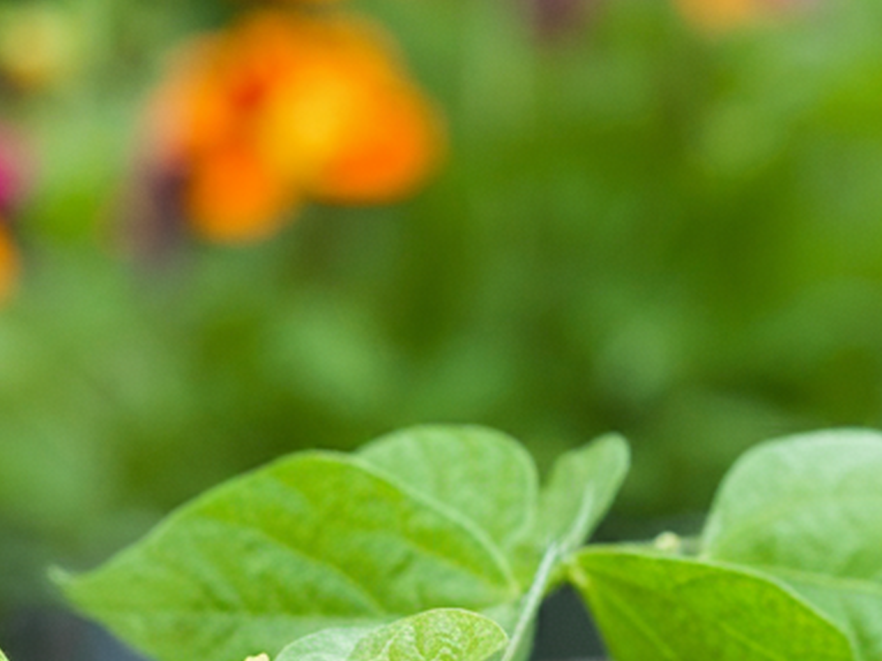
depth to the green leaf seen at (289,567): 23.2 in.
estimated 3D distance, point (388,586) to the green leaf seen at (289,567): 0.5 in.
point (641,593) z distance from camera: 22.3 in.
point (484,510) depth estimate: 23.5 in.
distance from point (793,544) to point (484,510): 1.6 in.
